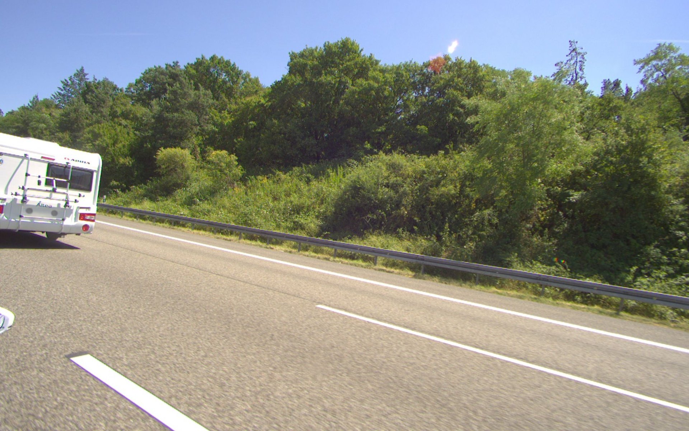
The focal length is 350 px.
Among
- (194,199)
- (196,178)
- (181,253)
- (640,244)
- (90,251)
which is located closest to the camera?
(90,251)

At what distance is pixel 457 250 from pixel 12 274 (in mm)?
13698

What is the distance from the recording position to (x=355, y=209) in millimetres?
19496

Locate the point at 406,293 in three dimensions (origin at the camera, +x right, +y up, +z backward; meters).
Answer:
(1.57, -1.69, -9.13)

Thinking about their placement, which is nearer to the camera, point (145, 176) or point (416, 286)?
point (416, 286)

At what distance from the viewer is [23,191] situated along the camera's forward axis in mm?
7209

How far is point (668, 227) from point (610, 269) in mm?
2972

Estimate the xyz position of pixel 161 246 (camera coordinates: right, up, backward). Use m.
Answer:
(-6.35, -0.69, -12.21)

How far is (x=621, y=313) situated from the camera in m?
10.1

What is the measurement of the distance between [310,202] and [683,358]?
736 inches

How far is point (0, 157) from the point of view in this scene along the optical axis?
6.80 meters

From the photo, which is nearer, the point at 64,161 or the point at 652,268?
the point at 64,161

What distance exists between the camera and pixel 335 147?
31211 millimetres

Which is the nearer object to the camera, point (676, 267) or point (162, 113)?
point (676, 267)

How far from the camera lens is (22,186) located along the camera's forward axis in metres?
7.18

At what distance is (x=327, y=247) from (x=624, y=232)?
1178 centimetres

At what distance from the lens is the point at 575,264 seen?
13674mm

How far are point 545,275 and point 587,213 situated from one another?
11.7 feet

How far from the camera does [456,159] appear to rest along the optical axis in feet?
61.4

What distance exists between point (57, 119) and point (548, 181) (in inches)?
2408

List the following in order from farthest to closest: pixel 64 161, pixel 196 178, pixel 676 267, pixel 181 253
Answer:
pixel 196 178
pixel 676 267
pixel 181 253
pixel 64 161

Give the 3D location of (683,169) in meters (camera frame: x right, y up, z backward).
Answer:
(13.47, 2.14, -14.14)

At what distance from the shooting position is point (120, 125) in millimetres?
43907
